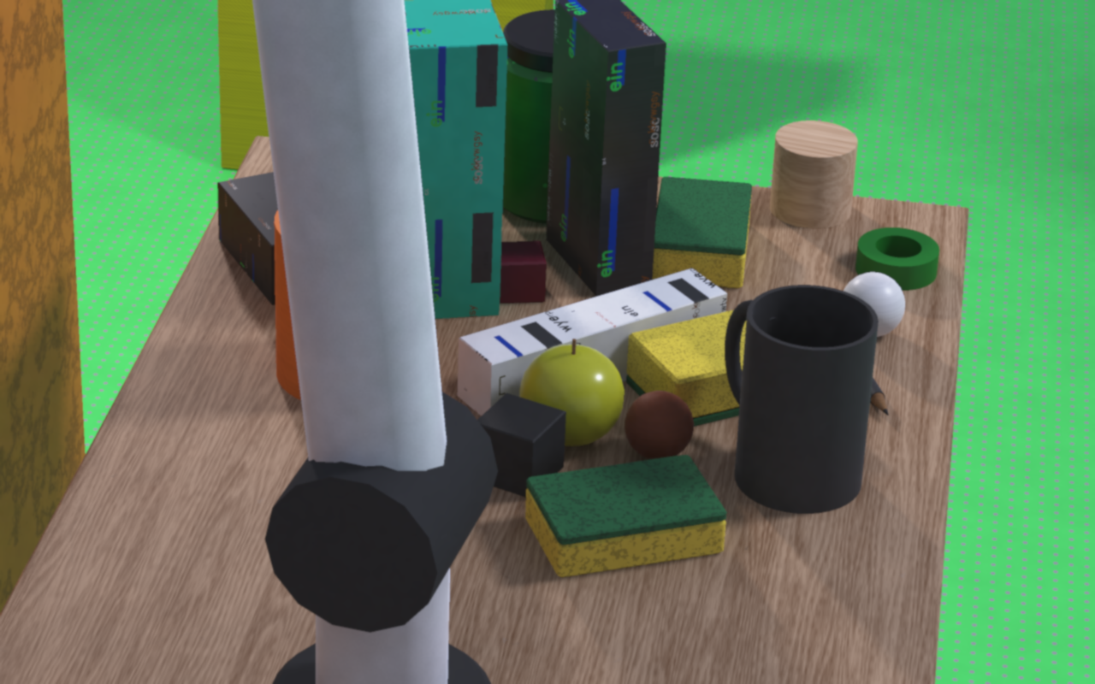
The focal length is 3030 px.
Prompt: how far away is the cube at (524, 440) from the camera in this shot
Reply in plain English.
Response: Estimated at 1.81 meters.

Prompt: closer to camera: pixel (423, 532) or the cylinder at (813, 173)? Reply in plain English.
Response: That's pixel (423, 532).

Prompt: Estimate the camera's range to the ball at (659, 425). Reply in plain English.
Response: 1.84 meters from the camera.

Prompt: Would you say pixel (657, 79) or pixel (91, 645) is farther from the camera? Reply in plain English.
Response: Pixel (657, 79) is further away.

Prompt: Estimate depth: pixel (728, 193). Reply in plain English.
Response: Close to 2.11 meters.

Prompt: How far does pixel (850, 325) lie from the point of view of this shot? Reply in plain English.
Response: I'd estimate 1.83 meters.

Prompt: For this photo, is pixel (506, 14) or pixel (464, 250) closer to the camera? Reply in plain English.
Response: It's pixel (464, 250).

